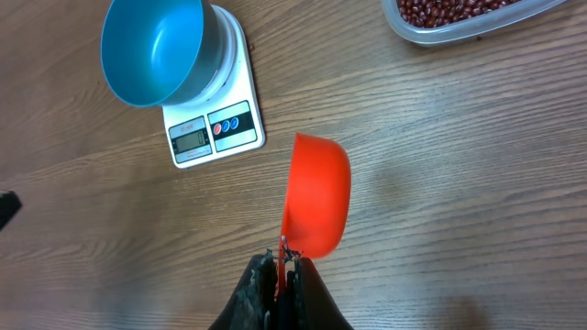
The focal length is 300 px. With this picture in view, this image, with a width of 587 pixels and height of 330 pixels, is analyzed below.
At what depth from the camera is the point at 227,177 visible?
16.57 inches

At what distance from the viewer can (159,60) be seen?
42.4cm

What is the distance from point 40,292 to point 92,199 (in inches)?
9.63

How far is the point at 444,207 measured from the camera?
12.24 inches

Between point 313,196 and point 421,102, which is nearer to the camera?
point 313,196

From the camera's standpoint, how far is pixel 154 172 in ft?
1.566

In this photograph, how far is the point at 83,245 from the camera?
0.543 meters

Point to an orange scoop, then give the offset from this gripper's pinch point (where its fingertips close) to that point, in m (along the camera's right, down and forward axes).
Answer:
(316, 196), offset (0.011, -0.021, 0.028)

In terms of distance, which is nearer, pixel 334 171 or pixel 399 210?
pixel 334 171

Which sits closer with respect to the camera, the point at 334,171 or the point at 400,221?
the point at 334,171

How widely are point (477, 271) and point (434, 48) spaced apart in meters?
0.237

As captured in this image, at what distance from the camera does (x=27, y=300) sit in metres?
0.609

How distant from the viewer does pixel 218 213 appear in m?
0.425

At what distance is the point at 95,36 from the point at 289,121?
1.428 feet

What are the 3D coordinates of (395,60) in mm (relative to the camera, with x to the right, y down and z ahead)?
(118, -116, 335)

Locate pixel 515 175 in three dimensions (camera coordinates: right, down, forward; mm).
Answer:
(218, 11, 287)

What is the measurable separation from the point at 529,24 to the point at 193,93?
0.361 meters

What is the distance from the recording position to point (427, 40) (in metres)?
0.261
